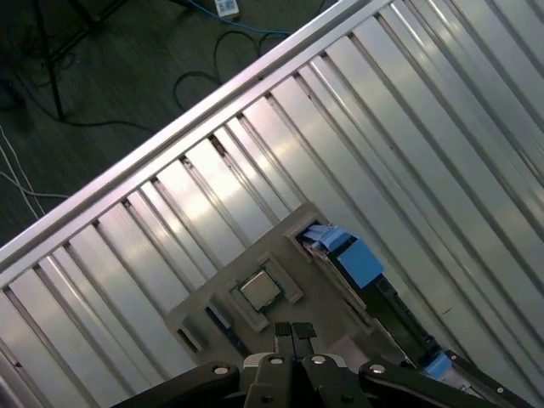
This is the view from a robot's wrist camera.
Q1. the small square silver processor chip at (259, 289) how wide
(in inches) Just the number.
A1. 1.3

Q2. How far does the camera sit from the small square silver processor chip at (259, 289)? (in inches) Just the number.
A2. 13.9

